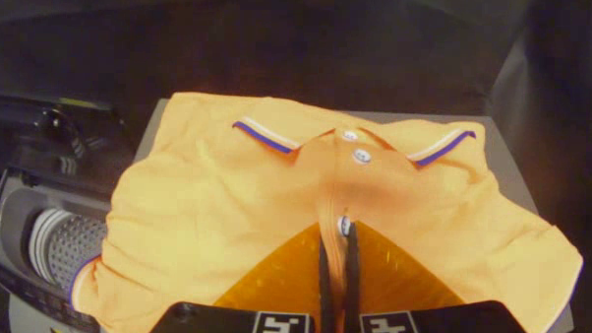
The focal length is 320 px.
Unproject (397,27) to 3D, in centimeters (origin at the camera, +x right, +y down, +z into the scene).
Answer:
(18.6, -29.1, 50.9)

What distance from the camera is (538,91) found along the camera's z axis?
440mm

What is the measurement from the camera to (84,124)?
31.9 centimetres

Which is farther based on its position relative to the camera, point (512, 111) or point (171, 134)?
point (512, 111)

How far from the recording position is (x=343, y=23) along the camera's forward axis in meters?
0.511

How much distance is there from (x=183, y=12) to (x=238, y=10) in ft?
0.342

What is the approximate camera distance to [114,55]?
55.3 cm

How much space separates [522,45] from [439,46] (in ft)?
0.567

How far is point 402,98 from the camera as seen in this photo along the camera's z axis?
2.210 feet

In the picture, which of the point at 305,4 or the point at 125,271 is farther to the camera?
the point at 305,4

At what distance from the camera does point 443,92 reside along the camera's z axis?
0.639 metres

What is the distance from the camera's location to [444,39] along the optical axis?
51.2 centimetres

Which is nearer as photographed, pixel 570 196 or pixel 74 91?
pixel 570 196

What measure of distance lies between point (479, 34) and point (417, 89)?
200mm

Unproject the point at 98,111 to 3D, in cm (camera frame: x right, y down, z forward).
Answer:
(-22.4, -5.4, 30.1)

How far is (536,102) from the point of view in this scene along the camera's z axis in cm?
45.4

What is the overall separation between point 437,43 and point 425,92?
0.487ft

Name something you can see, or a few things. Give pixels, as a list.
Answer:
- shirt (216, 205)
- perforated drum (67, 244)
